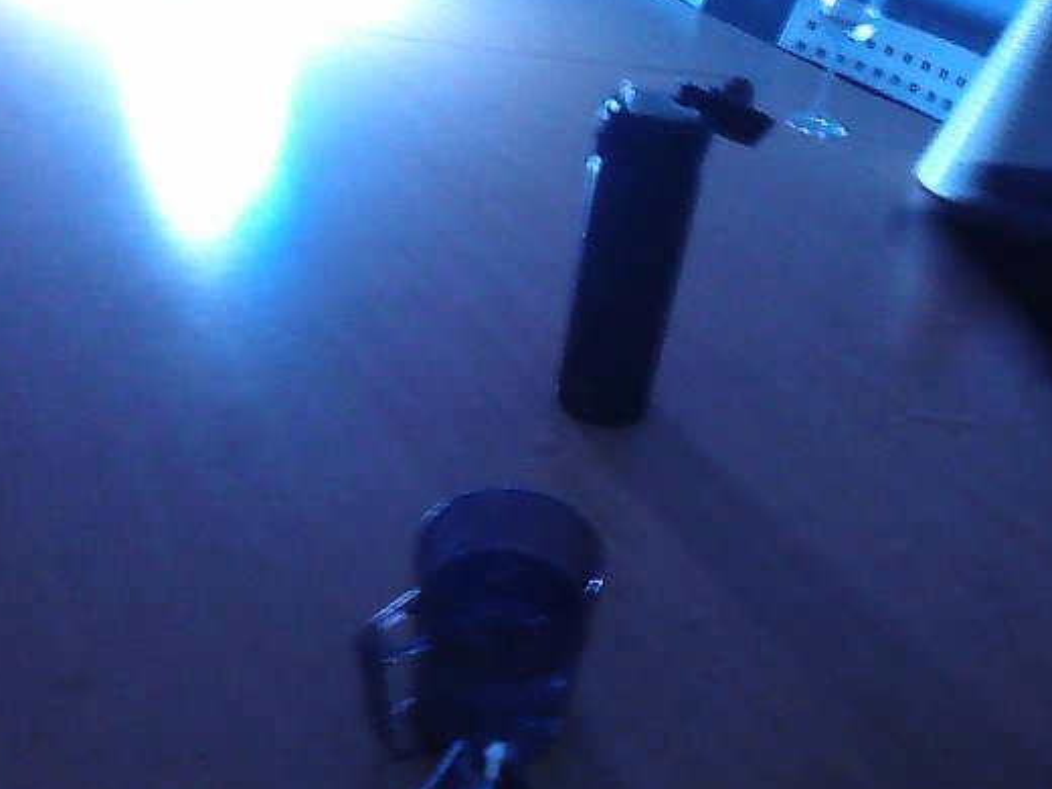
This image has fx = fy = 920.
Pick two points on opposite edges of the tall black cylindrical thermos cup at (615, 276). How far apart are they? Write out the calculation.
Real size ≈ 22.0 cm
Edges: (561, 404), (697, 88)
Size in pixels = √((697 − 561)² + (404 − 88)²) = 344 px
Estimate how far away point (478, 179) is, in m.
0.92
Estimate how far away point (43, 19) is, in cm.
113.8
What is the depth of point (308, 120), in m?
0.98
